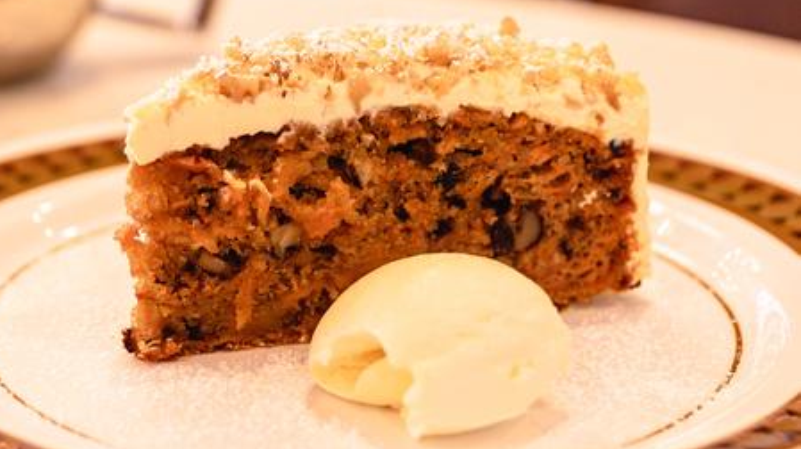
[request] Where along the depth axis is the cream cheese icing, counting from the camera (mm)? Roughly is fine.
[reply] 521 mm.
[request] Less than 700 mm from the camera: is that where pixel (677,348) is? True or false?
[reply] True.
[request] Give the 3D distance separating the cream cheese icing at (393,82) and the scoop of cream at (443,342). Report lengths in mm. Roughly is fine.
[reply] 64 mm.
[request] camera to pixel (150,212) distance pls
Report lengths in mm. Roughly is fine.
[reply] 519 mm.
